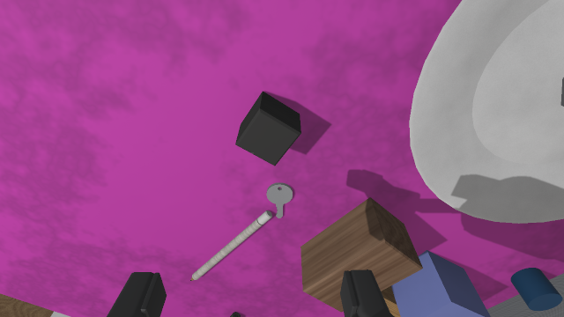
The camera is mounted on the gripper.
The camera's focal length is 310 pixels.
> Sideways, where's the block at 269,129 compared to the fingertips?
right: 6 millimeters
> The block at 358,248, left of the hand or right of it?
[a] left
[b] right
b
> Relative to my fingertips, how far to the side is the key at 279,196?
right: 13 millimeters
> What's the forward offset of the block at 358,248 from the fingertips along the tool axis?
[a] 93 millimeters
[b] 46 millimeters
a
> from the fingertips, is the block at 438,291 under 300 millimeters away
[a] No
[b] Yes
b
